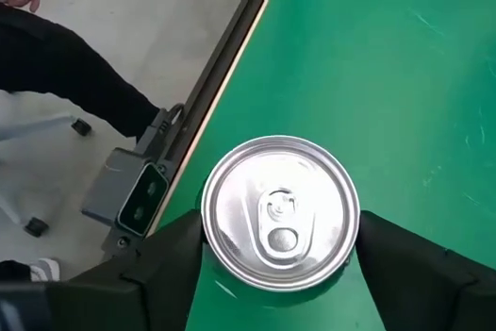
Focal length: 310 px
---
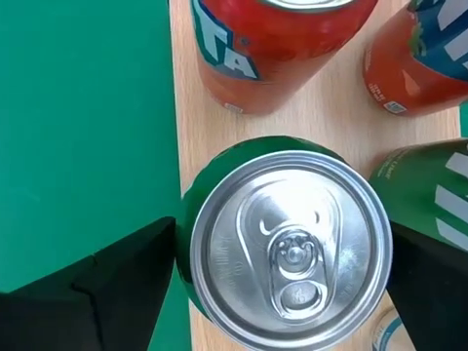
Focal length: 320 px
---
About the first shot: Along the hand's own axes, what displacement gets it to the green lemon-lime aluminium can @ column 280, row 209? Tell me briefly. 1 millimetre to the left, 7 millimetres up and 4 millimetres back, relative to the hand.
